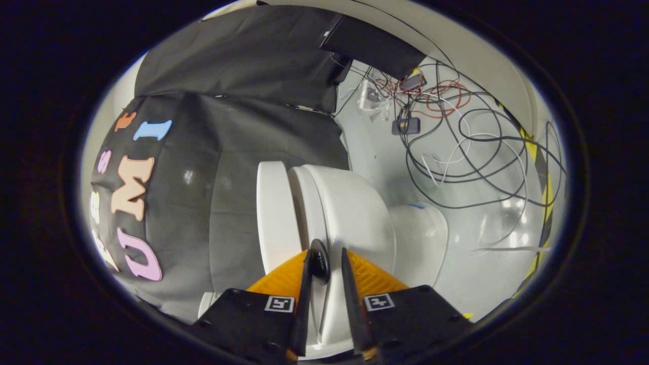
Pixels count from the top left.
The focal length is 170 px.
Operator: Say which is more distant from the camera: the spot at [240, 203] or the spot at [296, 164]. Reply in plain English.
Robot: Between the spot at [240, 203] and the spot at [296, 164], the one lying at greater depth is the spot at [296, 164].
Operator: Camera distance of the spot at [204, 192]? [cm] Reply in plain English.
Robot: The estimated depth of the spot at [204, 192] from the camera is 59.4 cm.
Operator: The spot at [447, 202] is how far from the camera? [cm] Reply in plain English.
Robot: The spot at [447, 202] has a depth from the camera of 30.5 cm.
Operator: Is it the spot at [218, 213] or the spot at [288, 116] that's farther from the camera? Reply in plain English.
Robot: Of the spot at [218, 213] and the spot at [288, 116], the more remote from the camera is the spot at [288, 116].
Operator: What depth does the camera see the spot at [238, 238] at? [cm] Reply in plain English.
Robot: Relative to the camera, the spot at [238, 238] sits at a depth of 59.6 cm.
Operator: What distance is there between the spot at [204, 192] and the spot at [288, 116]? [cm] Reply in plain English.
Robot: In the real scene, the spot at [204, 192] and the spot at [288, 116] are separated by 66.3 cm, point to point.
